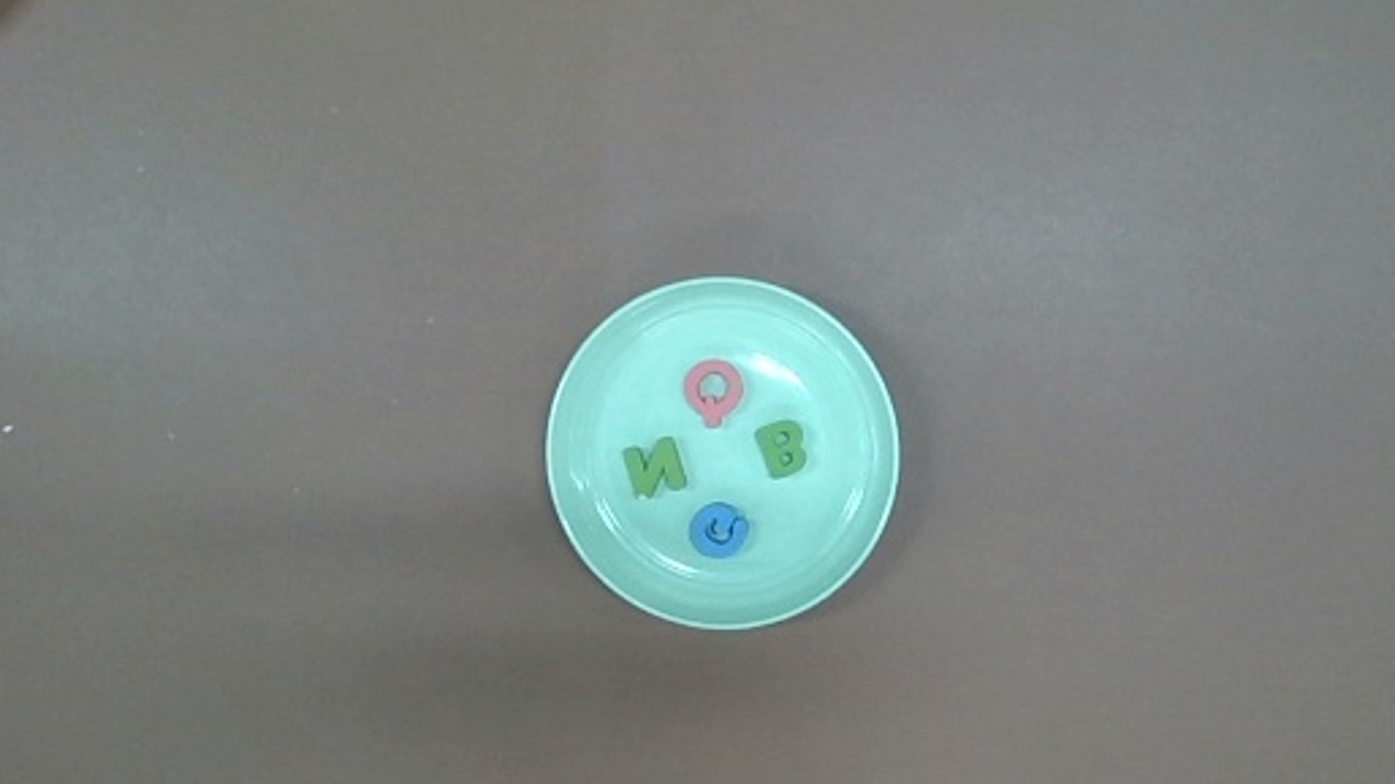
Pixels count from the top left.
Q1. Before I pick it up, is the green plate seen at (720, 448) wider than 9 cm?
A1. Yep.

